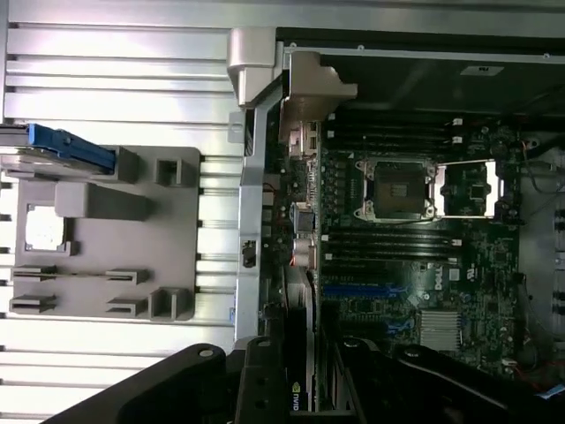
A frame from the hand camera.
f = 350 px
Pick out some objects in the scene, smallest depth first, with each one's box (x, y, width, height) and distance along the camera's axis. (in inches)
- silver heatsink: [420, 310, 40, 42], 15.3 in
- green computer motherboard: [315, 110, 209, 266], 15.6 in
- silver CPU chip: [26, 205, 38, 47], 15.7 in

